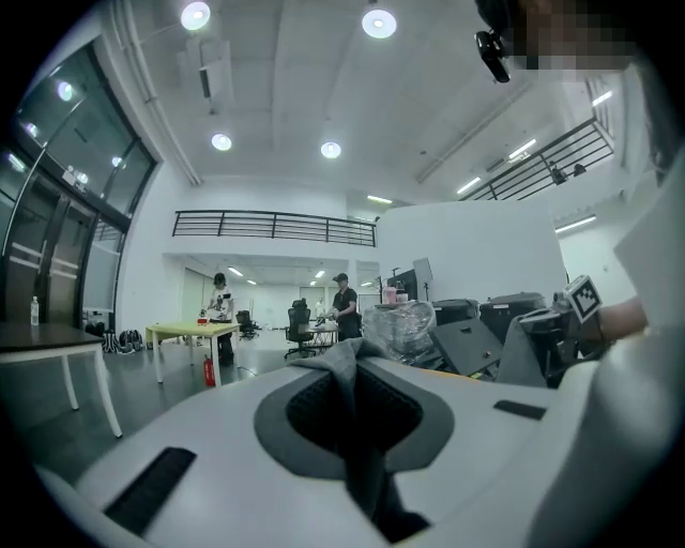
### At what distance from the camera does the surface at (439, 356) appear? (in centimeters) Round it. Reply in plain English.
In this image, the depth of the surface at (439, 356) is roughly 92 cm.

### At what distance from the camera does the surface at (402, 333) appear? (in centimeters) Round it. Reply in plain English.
In this image, the depth of the surface at (402, 333) is roughly 126 cm.

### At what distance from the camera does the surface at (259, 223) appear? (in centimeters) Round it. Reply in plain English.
In this image, the depth of the surface at (259, 223) is roughly 407 cm.

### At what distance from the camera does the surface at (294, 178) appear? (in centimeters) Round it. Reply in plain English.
In this image, the depth of the surface at (294, 178) is roughly 446 cm.

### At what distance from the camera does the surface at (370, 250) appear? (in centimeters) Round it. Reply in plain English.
In this image, the depth of the surface at (370, 250) is roughly 475 cm.

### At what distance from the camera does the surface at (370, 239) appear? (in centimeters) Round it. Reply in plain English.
In this image, the depth of the surface at (370, 239) is roughly 514 cm.

